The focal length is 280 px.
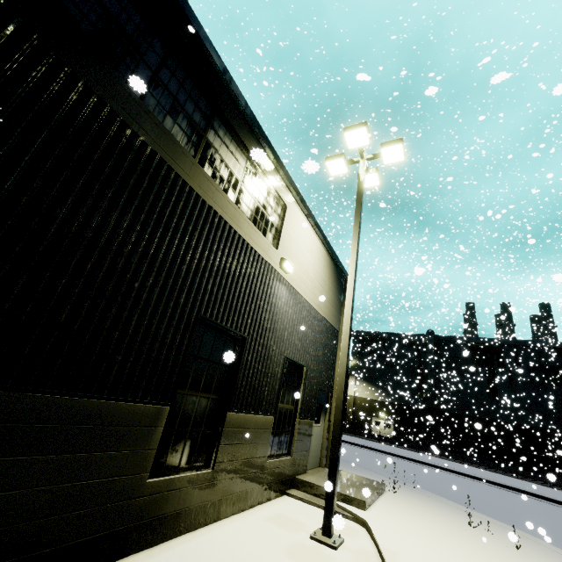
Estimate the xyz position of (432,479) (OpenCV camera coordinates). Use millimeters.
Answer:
(8124, 10667, 15070)

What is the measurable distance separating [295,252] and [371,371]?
43.4 m

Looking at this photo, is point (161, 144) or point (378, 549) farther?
point (378, 549)

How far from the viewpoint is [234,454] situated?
572 cm

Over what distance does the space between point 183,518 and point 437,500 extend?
921 centimetres

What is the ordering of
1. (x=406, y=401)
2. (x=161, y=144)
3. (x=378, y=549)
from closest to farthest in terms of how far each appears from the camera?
(x=161, y=144) → (x=378, y=549) → (x=406, y=401)

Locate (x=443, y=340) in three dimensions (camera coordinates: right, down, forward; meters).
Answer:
(24.76, 9.01, 42.72)

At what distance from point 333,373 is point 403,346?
3941 centimetres

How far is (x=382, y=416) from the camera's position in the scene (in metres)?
42.8

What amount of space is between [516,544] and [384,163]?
34.2 ft

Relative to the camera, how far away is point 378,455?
68.7ft

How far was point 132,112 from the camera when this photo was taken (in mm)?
3979

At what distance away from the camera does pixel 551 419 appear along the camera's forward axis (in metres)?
34.6

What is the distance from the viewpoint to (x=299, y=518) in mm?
6152

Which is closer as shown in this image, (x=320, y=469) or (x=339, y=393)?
(x=339, y=393)

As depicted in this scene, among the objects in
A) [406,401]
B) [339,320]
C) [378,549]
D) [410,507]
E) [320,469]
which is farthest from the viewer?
[406,401]

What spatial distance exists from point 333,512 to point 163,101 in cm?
809

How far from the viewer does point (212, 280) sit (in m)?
5.32

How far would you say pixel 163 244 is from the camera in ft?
14.4

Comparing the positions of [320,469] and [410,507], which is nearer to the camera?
[410,507]

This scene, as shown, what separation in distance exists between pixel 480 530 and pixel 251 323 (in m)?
8.11

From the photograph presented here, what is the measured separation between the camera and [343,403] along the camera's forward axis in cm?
628

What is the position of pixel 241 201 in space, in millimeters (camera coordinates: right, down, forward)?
(-911, -1813, 6410)
